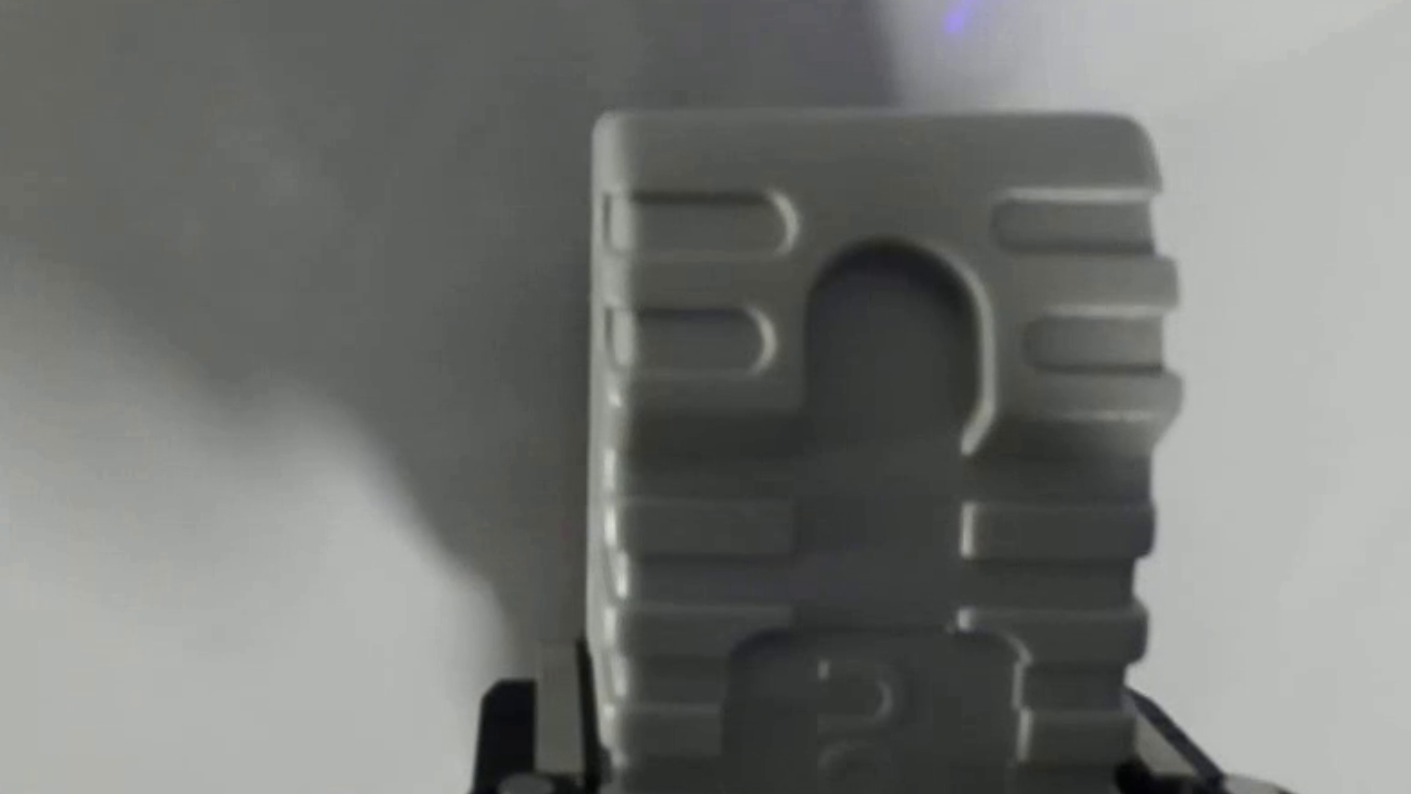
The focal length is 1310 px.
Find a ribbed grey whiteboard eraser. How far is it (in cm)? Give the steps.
Position in the image: (886, 392)
Edge pixels: (590, 543), (1148, 548)
Apparent size = √((1148 − 590)² + (548 − 543)²) = 558 px
Physical size ≈ 5.6 cm
Depth = focal length × physical size ÷ apparent size = 1310 × 5.6 ÷ 558 = 13.1 cm
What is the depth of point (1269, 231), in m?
0.194
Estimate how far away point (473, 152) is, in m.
0.186
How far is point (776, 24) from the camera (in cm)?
18.3
